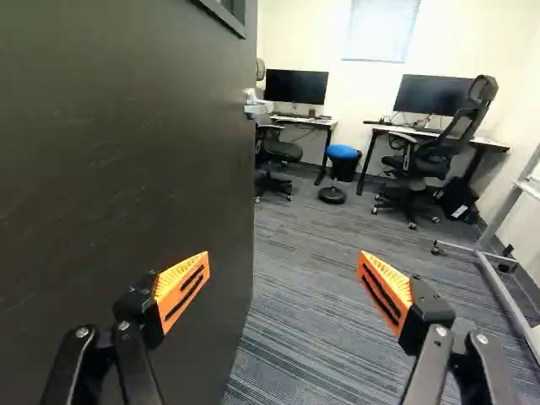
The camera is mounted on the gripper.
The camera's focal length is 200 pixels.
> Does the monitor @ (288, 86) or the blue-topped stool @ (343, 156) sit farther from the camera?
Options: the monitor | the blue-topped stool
the monitor
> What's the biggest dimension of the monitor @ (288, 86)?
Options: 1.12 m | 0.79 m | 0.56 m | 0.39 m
0.79 m
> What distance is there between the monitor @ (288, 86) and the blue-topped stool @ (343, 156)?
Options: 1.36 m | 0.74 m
1.36 m
